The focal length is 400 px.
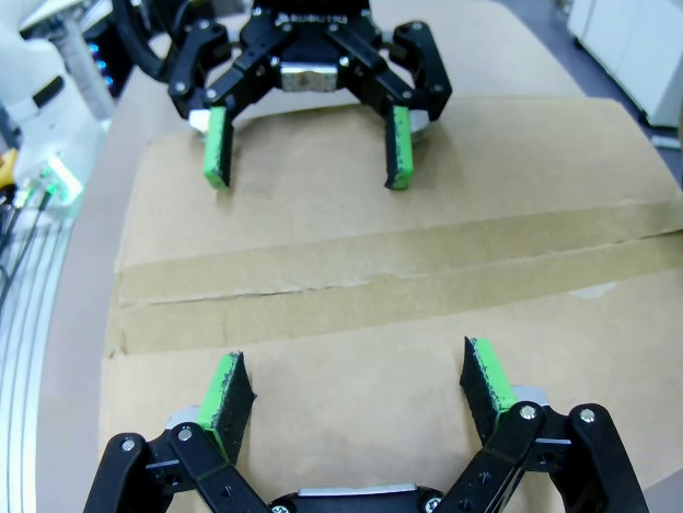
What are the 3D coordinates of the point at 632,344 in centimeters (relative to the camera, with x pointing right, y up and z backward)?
(13.8, -4.0, -15.0)

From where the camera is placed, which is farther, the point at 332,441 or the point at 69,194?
the point at 69,194

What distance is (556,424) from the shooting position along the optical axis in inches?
3.93

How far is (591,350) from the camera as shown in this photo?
0.498 ft

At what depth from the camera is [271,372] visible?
0.16 metres

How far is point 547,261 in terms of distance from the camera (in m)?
0.18

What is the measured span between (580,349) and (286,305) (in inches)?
5.35

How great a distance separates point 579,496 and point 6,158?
996 millimetres

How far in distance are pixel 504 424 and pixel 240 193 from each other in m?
0.17

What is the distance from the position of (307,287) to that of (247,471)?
86 mm

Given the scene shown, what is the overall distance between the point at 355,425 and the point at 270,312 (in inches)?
2.51

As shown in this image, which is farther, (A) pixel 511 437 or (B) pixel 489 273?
(B) pixel 489 273

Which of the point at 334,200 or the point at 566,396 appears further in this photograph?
the point at 334,200

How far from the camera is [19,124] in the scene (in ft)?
1.48

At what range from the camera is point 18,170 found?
0.54 meters

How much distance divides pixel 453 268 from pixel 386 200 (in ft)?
0.16

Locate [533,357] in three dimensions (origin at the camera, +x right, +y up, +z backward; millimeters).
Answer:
(83, -43, -155)

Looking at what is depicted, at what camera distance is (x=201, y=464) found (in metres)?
0.09

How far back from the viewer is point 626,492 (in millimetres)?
66

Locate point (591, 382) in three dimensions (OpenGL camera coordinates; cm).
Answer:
(10.9, -5.3, -14.4)

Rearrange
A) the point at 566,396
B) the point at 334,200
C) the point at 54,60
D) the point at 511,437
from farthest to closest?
1. the point at 54,60
2. the point at 334,200
3. the point at 566,396
4. the point at 511,437

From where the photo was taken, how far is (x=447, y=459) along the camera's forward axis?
0.13m

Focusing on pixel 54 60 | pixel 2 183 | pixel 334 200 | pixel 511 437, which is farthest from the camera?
pixel 2 183
